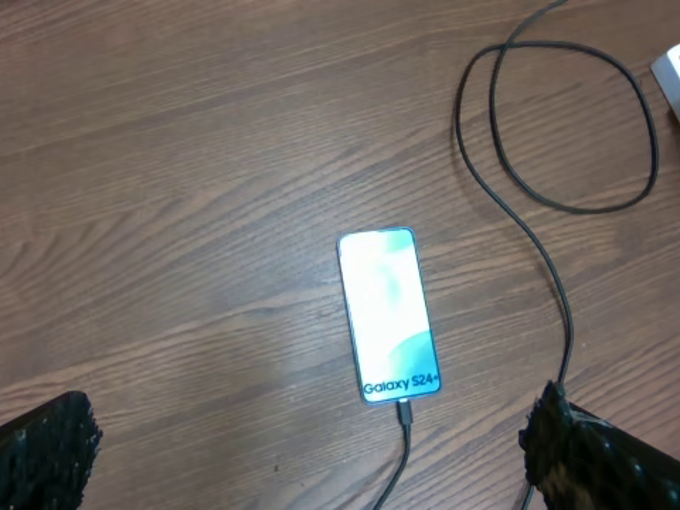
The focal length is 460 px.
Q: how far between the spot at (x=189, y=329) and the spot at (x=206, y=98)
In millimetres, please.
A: 232 mm.
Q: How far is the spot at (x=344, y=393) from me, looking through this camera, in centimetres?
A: 42.5 cm.
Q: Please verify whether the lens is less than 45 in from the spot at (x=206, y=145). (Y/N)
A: Y.
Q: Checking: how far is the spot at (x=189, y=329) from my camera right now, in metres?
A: 0.418 m.
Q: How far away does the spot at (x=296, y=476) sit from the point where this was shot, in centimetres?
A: 40.7 cm.
